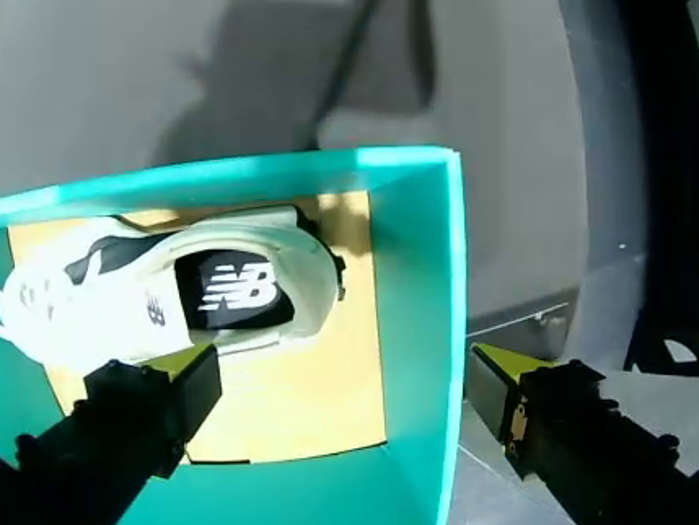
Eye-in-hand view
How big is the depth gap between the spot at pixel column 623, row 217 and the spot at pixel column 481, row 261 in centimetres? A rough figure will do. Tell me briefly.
Looks like 105 centimetres.

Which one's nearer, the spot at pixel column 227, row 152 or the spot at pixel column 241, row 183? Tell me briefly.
That's the spot at pixel column 241, row 183.

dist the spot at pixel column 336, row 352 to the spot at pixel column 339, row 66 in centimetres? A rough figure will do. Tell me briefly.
Best guess: 25 centimetres.

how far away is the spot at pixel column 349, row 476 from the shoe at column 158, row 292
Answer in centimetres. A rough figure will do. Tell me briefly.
Looks like 25 centimetres.

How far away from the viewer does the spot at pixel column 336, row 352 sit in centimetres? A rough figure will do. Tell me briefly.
It's roughly 31 centimetres from the lens.

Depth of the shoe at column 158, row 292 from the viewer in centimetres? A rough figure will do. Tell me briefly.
17 centimetres.

